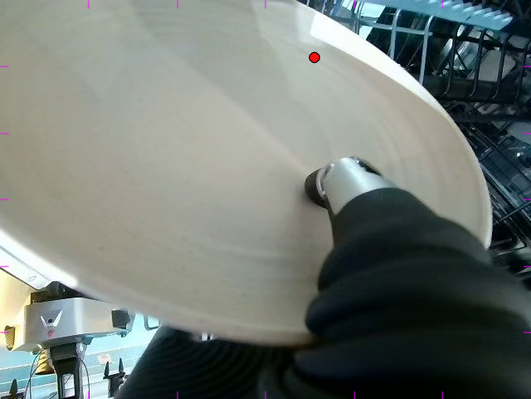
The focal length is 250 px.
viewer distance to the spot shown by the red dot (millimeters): 158
